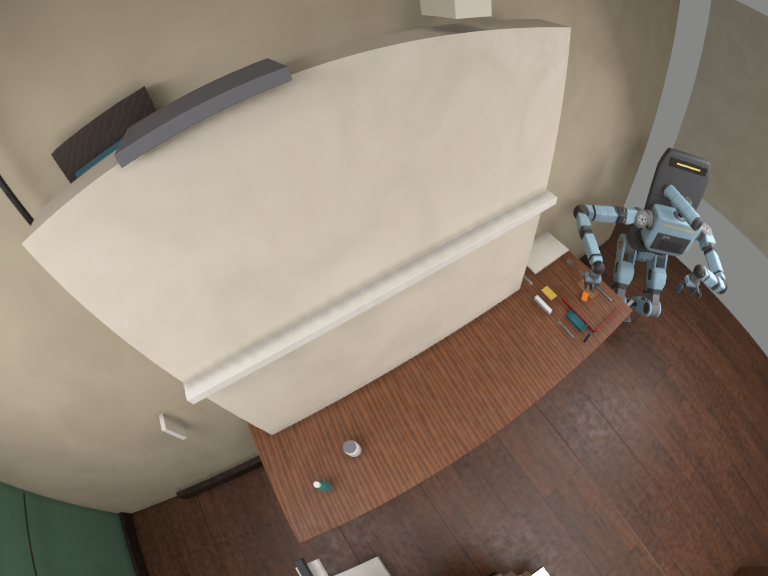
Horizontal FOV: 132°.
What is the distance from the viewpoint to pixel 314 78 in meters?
0.569

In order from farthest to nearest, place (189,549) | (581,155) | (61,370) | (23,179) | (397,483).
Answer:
(189,549) > (581,155) > (397,483) > (61,370) > (23,179)

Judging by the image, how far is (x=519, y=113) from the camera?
0.904m

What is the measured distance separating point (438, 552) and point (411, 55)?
255.2 centimetres

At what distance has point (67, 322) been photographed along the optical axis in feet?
2.542

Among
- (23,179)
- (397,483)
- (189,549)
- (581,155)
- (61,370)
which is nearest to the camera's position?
(23,179)

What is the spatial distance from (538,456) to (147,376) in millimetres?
2429

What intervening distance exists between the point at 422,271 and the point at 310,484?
1.123 m

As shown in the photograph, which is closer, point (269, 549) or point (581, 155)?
point (581, 155)

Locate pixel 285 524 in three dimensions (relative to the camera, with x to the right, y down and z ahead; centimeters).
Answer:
(-71.7, 172.2, 193.6)

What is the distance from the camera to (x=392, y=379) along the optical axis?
164.9 cm

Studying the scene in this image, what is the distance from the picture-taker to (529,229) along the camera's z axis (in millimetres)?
1438

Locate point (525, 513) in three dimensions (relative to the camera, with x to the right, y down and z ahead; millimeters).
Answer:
(968, 1542, 1780)

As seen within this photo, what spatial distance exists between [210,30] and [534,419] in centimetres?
273.4

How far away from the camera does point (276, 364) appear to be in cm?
115.1

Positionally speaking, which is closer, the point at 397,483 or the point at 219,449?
the point at 397,483

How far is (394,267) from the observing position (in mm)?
1120

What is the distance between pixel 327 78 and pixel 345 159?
20.6 cm

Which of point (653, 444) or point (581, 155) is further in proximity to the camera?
point (653, 444)

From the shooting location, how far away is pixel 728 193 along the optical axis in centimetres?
279.9

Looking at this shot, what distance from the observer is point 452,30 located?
2.149 feet

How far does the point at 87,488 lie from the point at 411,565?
2.350 m

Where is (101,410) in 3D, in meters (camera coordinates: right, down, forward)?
(-1.319, 0.572, 1.091)
